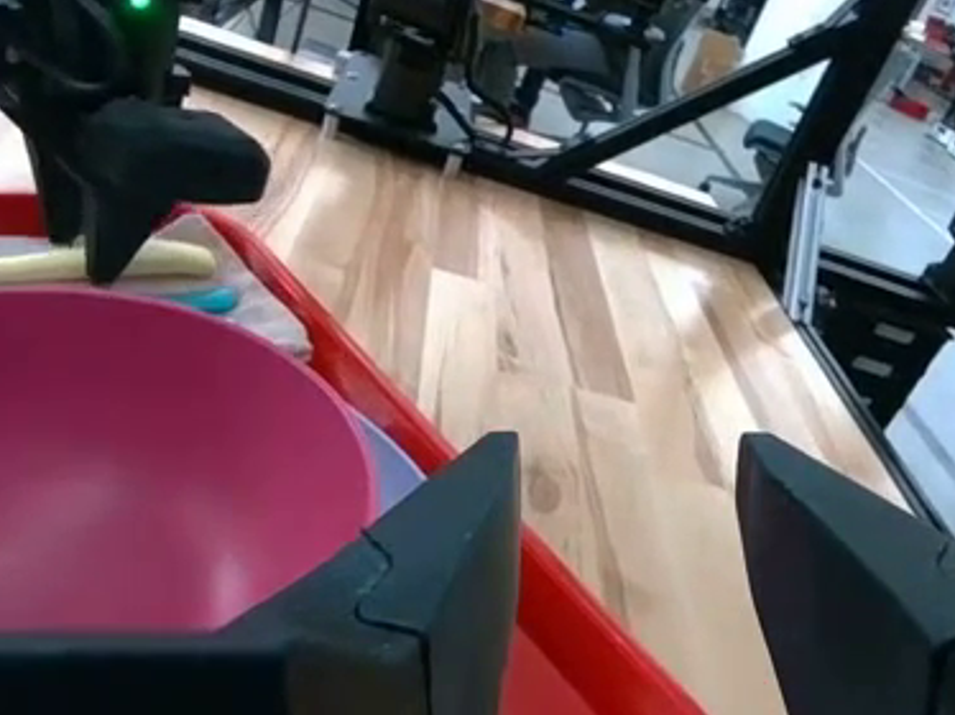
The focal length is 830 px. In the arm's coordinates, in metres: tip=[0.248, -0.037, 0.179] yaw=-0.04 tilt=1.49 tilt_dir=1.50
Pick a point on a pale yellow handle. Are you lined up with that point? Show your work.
Pale yellow handle: pixel (169, 259)
Going straight down, the gripper lands: below the picture
Offset right in the picture ~ -0.170 m
Offset up in the picture ~ 0.297 m
Picture right, in the arm's axes = (cos(yaw), sin(yaw)) = (cos(-0.04), sin(-0.04)) = (0.999, -0.040)
Picture up, in the arm's axes = (-sin(yaw), cos(yaw)) = (0.040, 0.999)
Move = offset right * picture right + offset up * picture up = -0.170 * (0.999, -0.040) + 0.297 * (0.040, 0.999) = (-0.158, 0.304) m
Target = tip + move = (0.248, -0.037) + (-0.158, 0.304) = (0.090, 0.267) m
Distance to move = sqrt((-0.158)**2 + 0.304**2) = 0.343 m
Lined up (within 0.02 m)? 0.343 >= 0.02, so no
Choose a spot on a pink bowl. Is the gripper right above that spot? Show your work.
Pink bowl: pixel (44, 458)
Going straight down, the gripper lands: below the picture
Offset right in the picture ~ -0.140 m
Offset up in the picture ~ 0.134 m
Picture right, in the arm's axes = (cos(yaw), sin(yaw)) = (cos(-0.04), sin(-0.04)) = (0.999, -0.040)
Picture up, in the arm's axes = (-sin(yaw), cos(yaw)) = (0.040, 0.999)
Move = offset right * picture right + offset up * picture up = -0.140 * (0.999, -0.040) + 0.134 * (0.040, 0.999) = (-0.135, 0.139) m
Target = tip + move = (0.248, -0.037) + (-0.135, 0.139) = (0.113, 0.102) m
Distance to move = sqrt((-0.135)**2 + 0.139**2) = 0.194 m
Lined up (within 0.02 m)? 0.194 >= 0.02, so no
